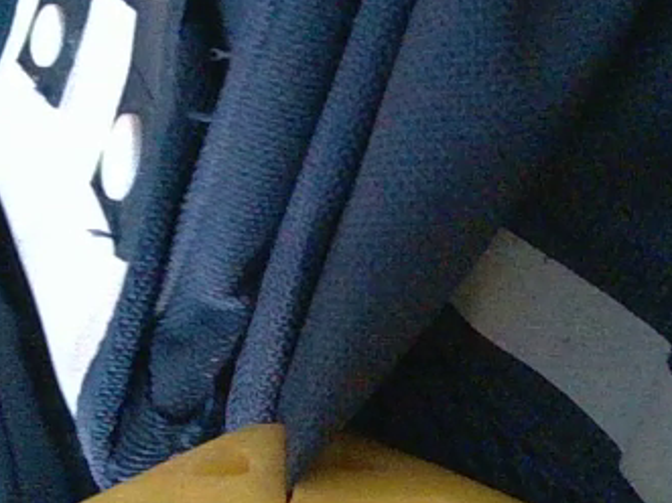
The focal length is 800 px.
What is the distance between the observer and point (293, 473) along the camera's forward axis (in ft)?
0.26

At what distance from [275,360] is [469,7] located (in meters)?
0.04

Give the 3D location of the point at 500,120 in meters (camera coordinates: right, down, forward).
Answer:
(0.015, -0.012, 0.073)

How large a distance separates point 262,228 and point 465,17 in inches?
1.23

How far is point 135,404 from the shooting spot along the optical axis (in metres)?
0.10

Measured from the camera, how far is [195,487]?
0.249ft

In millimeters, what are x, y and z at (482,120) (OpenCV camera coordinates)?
(13, -12, 73)

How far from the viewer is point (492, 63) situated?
0.07 metres

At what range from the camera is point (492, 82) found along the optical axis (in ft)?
0.24

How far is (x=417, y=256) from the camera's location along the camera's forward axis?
0.247ft

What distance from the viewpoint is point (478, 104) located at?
0.238 ft

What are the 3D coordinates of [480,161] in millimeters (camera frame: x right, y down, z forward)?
(13, -8, 74)

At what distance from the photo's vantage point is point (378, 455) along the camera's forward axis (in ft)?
0.27

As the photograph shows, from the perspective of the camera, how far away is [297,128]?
8.4cm
